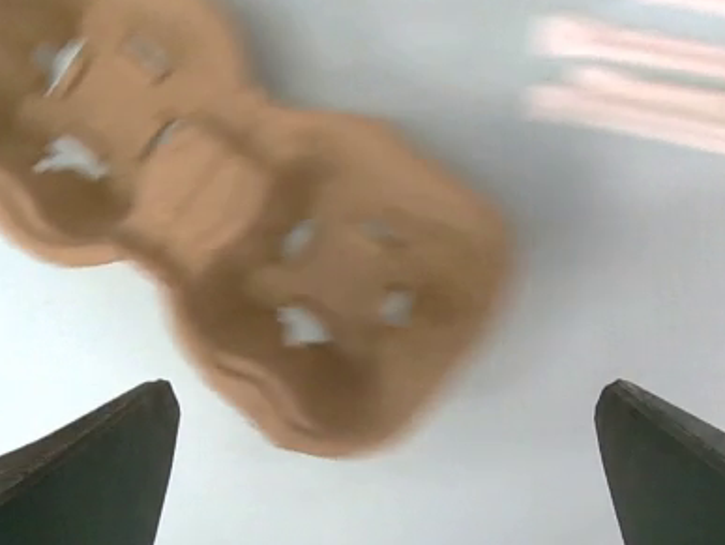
Please report the distance between the lens and the spot at pixel 476,94. 28.2cm
Please report the distance between the lens and the brown cup carrier seen at 205,178. 24.6cm
Please report the distance between the lens and the spot at pixel 162,448. 14.1cm
Please report the distance between the lens and the spot at pixel 422,497. 29.2cm
